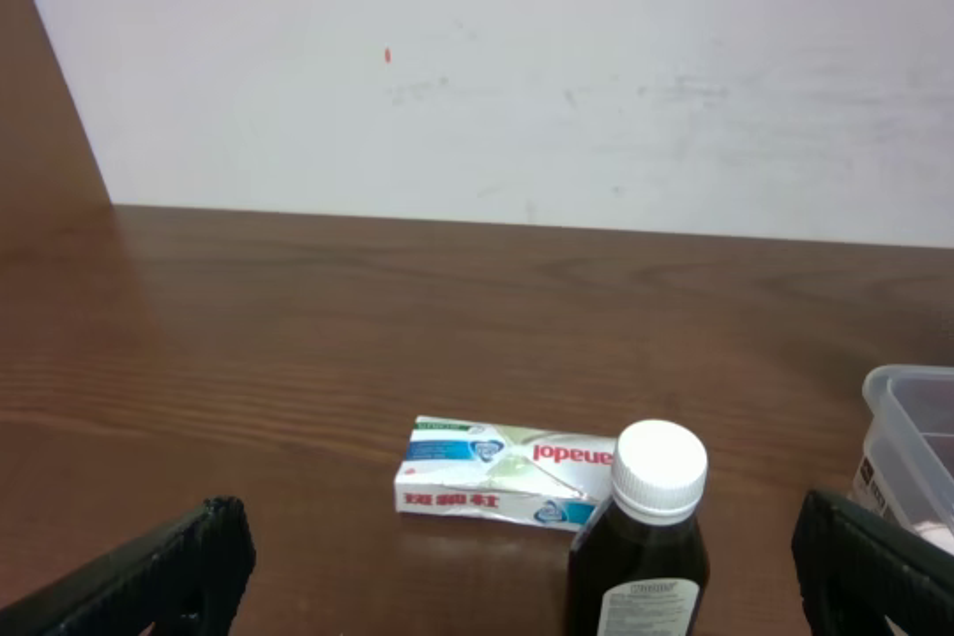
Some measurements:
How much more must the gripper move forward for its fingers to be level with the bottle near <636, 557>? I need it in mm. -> About 67 millimeters
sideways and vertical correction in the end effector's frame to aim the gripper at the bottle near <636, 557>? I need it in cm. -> Right: 4.3 centimeters, down: 8.4 centimeters
